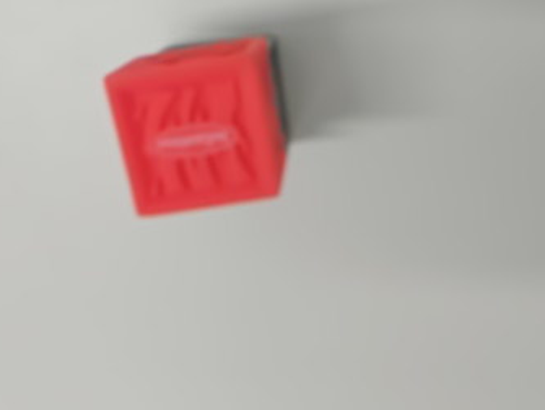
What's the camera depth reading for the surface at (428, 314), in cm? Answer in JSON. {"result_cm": 42.7}
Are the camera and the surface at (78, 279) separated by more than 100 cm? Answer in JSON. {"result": false}
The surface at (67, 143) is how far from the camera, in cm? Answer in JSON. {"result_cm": 41.8}
